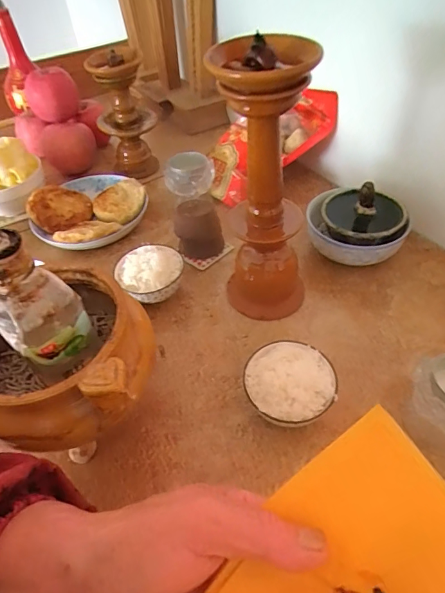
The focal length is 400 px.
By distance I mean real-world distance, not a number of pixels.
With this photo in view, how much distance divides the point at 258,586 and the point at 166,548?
0.175 ft

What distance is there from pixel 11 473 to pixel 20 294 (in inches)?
4.69

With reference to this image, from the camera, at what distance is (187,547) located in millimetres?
171

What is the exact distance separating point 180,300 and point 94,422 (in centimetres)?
22.5

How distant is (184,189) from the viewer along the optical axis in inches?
23.19

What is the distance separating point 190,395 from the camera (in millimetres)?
420

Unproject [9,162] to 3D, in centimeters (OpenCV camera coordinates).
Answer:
(-30.1, -19.0, 57.2)

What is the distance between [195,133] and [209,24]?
18.8cm

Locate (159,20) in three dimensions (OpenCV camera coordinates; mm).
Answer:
(-126, -547, 802)

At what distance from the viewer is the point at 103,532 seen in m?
0.180

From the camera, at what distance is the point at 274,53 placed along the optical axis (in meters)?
0.310

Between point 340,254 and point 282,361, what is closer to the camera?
point 282,361

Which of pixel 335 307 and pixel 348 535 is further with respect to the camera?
pixel 335 307

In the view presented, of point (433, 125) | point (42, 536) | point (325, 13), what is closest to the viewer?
point (42, 536)

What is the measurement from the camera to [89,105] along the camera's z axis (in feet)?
2.404

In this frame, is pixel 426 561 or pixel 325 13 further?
pixel 325 13

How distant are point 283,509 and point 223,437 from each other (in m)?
0.196

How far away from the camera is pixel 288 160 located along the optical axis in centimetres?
60.1

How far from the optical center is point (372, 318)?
471mm

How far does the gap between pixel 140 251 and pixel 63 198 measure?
0.639 ft

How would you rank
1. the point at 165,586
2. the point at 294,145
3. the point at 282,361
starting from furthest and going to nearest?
1. the point at 294,145
2. the point at 282,361
3. the point at 165,586

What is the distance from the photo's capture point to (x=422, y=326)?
0.459m

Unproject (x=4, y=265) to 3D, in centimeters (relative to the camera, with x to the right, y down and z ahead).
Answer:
(-14.3, -2.1, 26.6)
